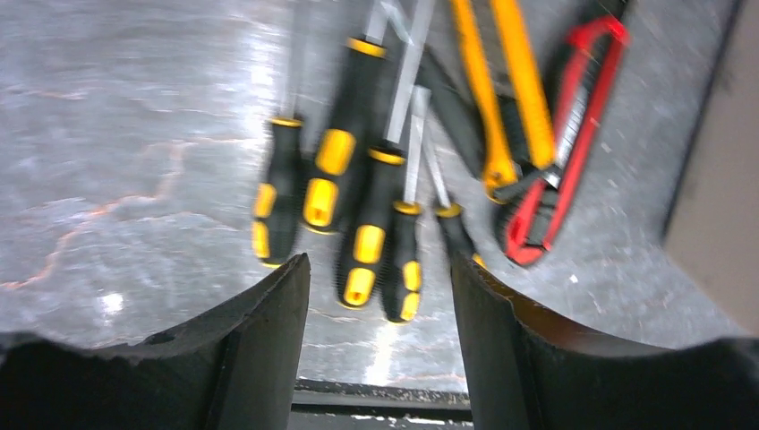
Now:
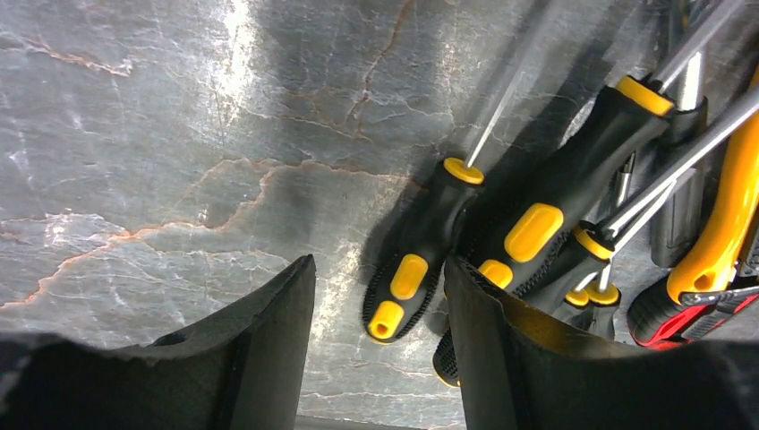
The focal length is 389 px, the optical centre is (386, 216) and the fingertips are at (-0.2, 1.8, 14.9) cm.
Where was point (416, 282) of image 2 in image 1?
[269, 204]
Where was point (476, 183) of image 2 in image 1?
[296, 126]
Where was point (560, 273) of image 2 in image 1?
[369, 182]
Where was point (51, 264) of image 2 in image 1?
[54, 241]
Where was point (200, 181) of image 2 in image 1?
[136, 162]
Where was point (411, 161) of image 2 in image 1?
[264, 126]
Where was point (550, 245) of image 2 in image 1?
[354, 160]
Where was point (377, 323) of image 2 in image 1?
[256, 244]
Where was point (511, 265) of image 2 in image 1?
[333, 180]
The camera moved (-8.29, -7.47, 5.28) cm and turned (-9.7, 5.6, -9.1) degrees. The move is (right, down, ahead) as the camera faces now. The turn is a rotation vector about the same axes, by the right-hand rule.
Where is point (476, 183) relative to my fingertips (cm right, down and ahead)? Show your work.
Match in image 1: (296, 126)
Lens distortion: small
Corrected for the turn = (296, 126) rotated by (9.7, -5.6, 9.1) degrees = (271, 32)
Parallax in x = 271 − 476 = -205 px
Pixels from centre = 271 − 386 = -115 px
Depth = (focal length × move right − pixels from centre × move ahead) ÷ parallax = (389 × (-8.29) − (-115) × 5.28) ÷ (-205) = (-3224.81 − (-607.2)) ÷ (-205) = -2617.61 ÷ (-205) = 12.8 cm
Right of the camera = (x − centre x) × depth ÷ focal length = (476 − 386) × 12.8 ÷ 389 = 3.0 cm
Down from the camera = (y − centre y) × depth ÷ focal length = (183 − 216) × 12.8 ÷ 389 = -1.1 cm
From the fingertips = (right, down, depth) − fingertips = (3.0, -1.1, 12.8) − (-0.2, 1.8, 14.9) = (3.2, -2.9, -2.1) cm
Between the fingers? no
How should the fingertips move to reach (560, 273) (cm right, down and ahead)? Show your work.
Match in image 1: (369, 182)
Lens distortion: small
Corrected for the turn = (369, 182) rotated by (9.7, -5.6, 9.1) degrees = (341, 108)
Parallax in x = 341 − 560 = -219 px
Pixels from centre = 341 − 386 = -45 px
Depth = (focal length × move right − pixels from centre × move ahead) ÷ parallax = (389 × (-8.29) − (-45) × 5.28) ÷ (-219) = (-3224.81 − (-237.6)) ÷ (-219) = -2987.21 ÷ (-219) = 13.6 cm
Right of the camera = (x − centre x) × depth ÷ focal length = (560 − 386) × 13.6 ÷ 389 = 6.1 cm
Down from the camera = (y − centre y) × depth ÷ focal length = (273 − 216) × 13.6 ÷ 389 = 2.0 cm
From the fingertips = (right, down, depth) − fingertips = (6.1, 2.0, 13.6) − (-0.2, 1.8, 14.9) = (6.3, 0.2, -1.3) cm
Between the fingers? no
